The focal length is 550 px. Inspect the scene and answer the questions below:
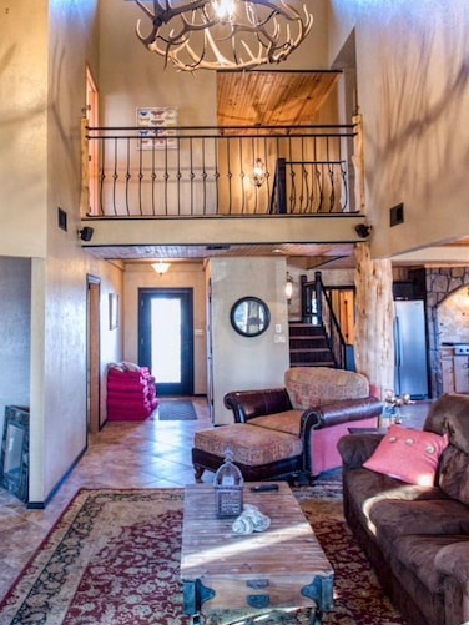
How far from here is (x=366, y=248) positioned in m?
6.21

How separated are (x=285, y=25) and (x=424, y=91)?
4.20 meters

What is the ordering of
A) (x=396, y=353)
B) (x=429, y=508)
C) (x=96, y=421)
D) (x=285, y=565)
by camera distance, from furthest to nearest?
(x=396, y=353) → (x=96, y=421) → (x=429, y=508) → (x=285, y=565)

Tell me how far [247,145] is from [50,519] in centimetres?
822

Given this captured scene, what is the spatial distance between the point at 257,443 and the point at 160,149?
4949mm

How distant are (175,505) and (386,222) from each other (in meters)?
3.41

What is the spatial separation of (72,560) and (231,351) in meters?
3.86

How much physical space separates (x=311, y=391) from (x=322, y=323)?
12.3 ft

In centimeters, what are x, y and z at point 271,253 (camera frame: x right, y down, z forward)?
(46, -77, 708)

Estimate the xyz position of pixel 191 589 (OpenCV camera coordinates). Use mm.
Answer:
(-211, 1274, 2702)

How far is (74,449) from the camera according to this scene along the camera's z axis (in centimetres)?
578

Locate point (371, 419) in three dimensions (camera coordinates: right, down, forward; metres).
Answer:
(1.31, 1.02, 5.62)

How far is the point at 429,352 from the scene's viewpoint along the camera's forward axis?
985 cm

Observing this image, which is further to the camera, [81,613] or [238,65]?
[238,65]

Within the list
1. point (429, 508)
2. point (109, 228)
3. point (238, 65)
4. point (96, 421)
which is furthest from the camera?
point (96, 421)

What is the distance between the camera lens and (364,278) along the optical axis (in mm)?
6281

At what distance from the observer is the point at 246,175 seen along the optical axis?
10204 millimetres

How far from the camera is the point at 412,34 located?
4899 mm

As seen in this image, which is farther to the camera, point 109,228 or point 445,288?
point 445,288

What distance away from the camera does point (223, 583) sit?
271cm

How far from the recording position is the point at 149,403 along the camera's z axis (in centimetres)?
852

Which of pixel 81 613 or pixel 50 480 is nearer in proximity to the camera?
pixel 81 613

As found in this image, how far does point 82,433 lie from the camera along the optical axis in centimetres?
627
